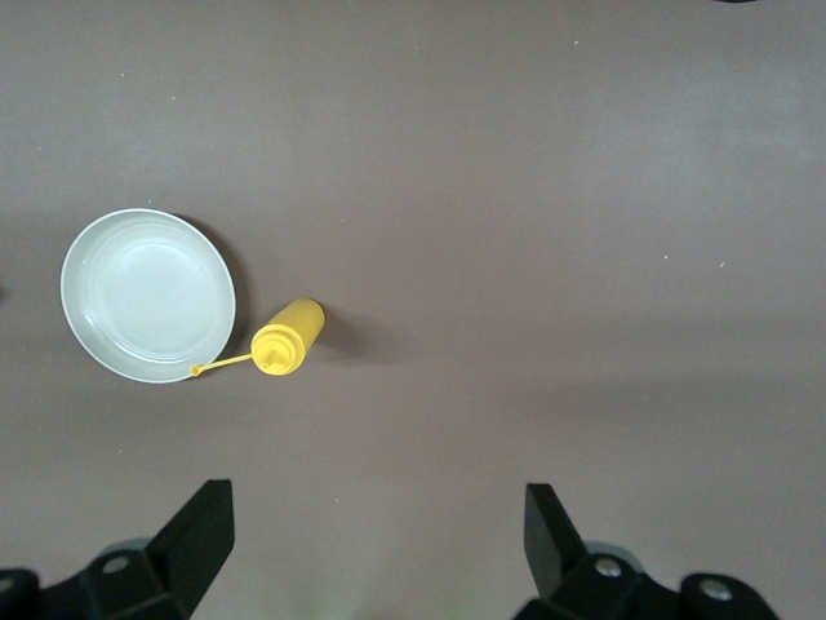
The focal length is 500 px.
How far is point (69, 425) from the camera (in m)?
0.61
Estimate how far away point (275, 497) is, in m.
0.63
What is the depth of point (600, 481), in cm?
61.2
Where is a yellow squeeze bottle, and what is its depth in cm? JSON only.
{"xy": [282, 342], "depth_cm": 43.2}
